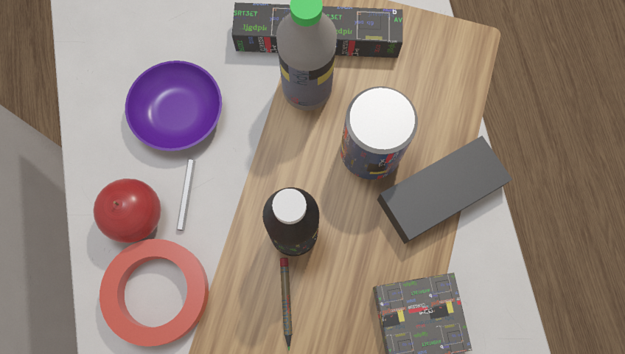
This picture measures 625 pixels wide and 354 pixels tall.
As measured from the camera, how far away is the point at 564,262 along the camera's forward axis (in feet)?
5.129

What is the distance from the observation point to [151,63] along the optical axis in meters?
0.690

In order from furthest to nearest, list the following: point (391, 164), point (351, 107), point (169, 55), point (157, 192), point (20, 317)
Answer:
point (20, 317), point (169, 55), point (157, 192), point (391, 164), point (351, 107)

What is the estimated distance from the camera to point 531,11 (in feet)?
5.808

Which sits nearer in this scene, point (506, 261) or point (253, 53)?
point (506, 261)

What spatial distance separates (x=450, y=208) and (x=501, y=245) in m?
0.082

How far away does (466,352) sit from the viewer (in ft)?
1.978

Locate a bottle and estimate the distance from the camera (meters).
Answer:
(306, 54), 0.542 meters

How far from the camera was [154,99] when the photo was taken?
672 mm

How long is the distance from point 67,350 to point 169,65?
30.48 inches

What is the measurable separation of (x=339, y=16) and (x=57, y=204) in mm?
871

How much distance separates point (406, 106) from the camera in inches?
21.96

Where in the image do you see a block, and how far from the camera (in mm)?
(443, 189), 615 mm

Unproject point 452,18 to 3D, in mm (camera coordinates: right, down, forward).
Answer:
(182, -205, 707)

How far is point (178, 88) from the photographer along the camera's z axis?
0.677m

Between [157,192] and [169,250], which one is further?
[157,192]

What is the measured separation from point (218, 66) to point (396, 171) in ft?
0.851

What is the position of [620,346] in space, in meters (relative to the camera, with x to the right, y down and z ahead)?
(0.848, 0.466, 1.505)

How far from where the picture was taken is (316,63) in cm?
55.5
